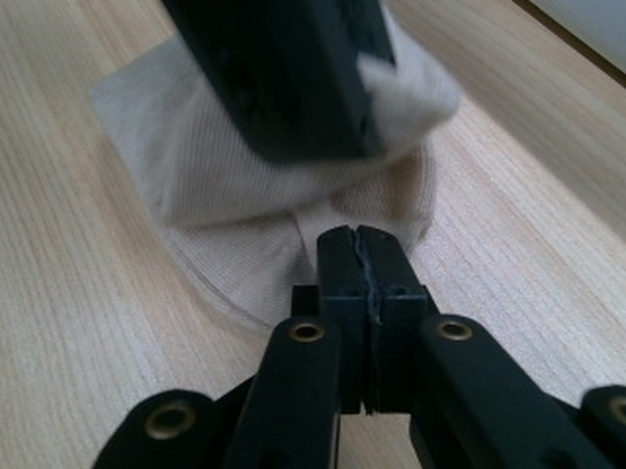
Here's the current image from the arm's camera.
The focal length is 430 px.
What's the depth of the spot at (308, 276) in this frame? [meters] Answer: I'd estimate 0.103 m.
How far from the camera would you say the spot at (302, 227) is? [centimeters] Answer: Approximately 10.7 cm.
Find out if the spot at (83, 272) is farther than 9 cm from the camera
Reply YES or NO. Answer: YES
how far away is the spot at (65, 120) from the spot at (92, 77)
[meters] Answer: Best guess: 0.019 m.
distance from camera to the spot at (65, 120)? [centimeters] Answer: The depth is 14.0 cm.
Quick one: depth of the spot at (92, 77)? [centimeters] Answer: Roughly 14.7 cm.
